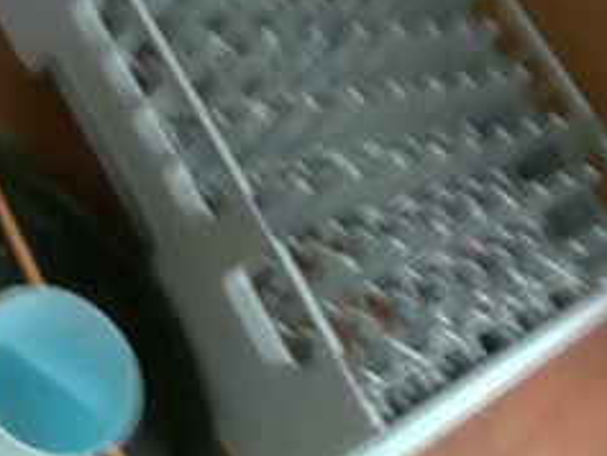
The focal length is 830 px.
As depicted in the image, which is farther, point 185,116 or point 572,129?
point 572,129

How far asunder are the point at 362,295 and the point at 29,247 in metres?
0.250

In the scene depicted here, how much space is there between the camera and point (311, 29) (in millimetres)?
674

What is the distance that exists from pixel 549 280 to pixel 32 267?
1.612 feet

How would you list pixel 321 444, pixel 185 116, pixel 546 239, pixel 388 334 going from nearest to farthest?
pixel 321 444
pixel 185 116
pixel 388 334
pixel 546 239

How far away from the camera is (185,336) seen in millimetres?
481

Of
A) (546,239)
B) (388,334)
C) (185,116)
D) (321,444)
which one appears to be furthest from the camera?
(546,239)

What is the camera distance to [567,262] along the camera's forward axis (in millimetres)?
798

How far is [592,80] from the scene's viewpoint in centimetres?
91.0

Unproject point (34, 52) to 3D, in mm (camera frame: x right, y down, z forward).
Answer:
(-174, -114, 527)

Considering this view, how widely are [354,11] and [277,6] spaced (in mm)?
100

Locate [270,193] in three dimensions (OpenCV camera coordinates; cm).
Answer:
(-2.6, -2.4, 59.4)

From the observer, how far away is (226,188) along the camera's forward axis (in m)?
0.459

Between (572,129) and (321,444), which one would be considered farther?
(572,129)

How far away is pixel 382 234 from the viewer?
0.656m

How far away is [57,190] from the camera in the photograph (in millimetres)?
475

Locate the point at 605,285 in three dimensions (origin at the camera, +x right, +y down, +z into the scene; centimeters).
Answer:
(27.4, 5.5, 81.3)

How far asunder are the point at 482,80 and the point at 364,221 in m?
0.214

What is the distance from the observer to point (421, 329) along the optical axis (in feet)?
2.061

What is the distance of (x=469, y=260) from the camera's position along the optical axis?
2.313 feet

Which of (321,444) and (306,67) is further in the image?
(306,67)

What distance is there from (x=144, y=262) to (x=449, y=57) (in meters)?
0.440

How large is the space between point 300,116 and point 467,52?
0.259m
